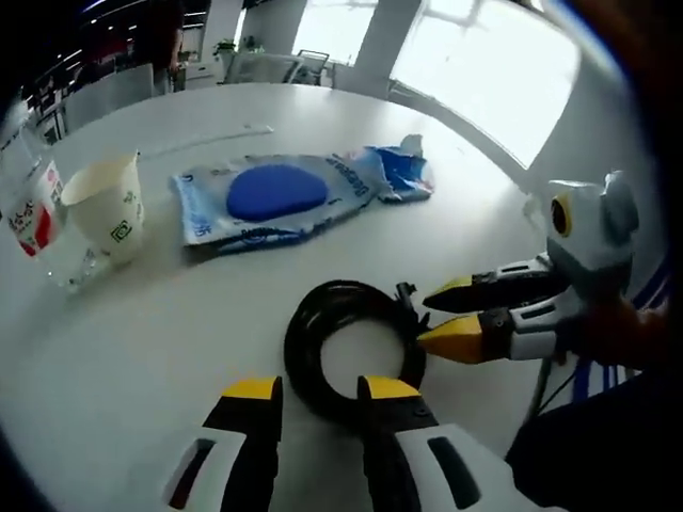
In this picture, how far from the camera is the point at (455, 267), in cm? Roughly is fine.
23 centimeters

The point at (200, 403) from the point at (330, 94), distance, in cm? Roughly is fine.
82 centimeters

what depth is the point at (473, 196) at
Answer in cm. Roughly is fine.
36 centimeters

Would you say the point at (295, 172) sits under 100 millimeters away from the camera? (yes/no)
no

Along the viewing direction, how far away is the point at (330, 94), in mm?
577 millimeters

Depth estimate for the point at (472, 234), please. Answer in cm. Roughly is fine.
28 centimeters

